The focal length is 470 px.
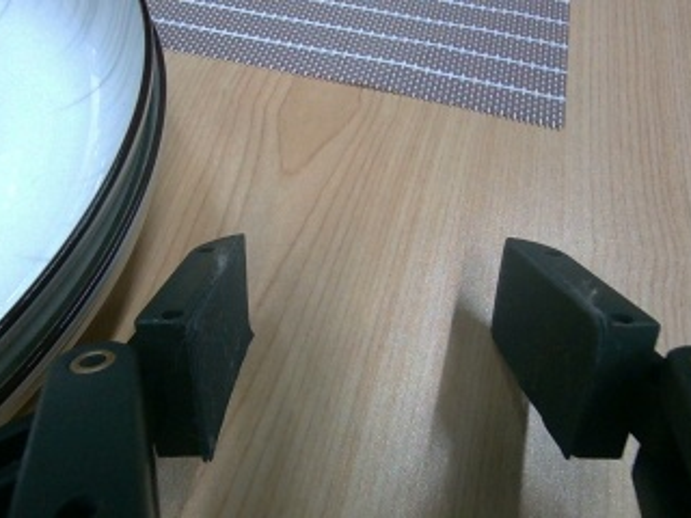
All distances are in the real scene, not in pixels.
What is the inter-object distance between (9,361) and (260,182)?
0.07 meters

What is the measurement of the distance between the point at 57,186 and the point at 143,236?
0.072ft

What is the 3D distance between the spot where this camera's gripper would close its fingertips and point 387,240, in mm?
14

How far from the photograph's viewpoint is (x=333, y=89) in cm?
14.4

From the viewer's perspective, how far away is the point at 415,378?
0.10m

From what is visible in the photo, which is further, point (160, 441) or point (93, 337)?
point (93, 337)

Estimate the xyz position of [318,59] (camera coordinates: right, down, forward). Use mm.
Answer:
(-9, -64, 150)

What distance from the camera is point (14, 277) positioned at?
0.09 m

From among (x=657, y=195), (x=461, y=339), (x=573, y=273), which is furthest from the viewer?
(x=657, y=195)

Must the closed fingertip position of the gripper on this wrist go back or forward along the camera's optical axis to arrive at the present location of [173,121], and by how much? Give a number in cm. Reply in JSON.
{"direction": "forward", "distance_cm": 2.2}

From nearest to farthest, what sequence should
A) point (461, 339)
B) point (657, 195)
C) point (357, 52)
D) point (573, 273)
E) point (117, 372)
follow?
point (117, 372) < point (573, 273) < point (461, 339) < point (657, 195) < point (357, 52)

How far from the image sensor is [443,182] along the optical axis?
0.13m

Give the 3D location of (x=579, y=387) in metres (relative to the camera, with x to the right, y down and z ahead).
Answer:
(0.035, 0.019, 0.071)

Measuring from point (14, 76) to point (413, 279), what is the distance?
0.12 metres

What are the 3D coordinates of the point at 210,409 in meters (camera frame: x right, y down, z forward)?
(-0.020, 0.023, 0.070)

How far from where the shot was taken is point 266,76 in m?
0.15

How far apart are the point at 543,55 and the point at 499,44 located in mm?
14

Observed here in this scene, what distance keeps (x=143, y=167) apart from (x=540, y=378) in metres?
0.08

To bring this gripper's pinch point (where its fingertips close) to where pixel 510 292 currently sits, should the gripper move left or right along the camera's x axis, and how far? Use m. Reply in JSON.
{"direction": "right", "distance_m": 0.026}

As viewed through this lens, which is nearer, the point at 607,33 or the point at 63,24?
the point at 63,24

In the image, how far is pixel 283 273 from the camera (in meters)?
0.11

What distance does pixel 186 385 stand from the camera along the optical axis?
0.07m

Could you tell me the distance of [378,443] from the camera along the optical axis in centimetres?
9.6

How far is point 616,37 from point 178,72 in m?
0.15

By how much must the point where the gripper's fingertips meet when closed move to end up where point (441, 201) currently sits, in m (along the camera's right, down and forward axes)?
(0.019, -0.023, 0.012)

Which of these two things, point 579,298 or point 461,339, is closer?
point 579,298

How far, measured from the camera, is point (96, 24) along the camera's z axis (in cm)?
11.5
